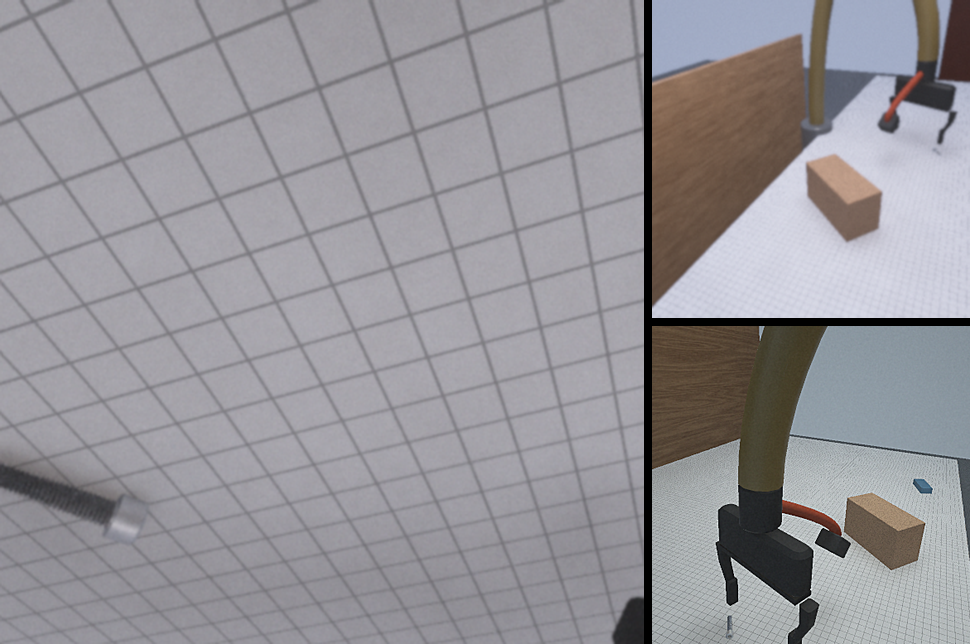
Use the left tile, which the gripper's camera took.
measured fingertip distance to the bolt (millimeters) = 55
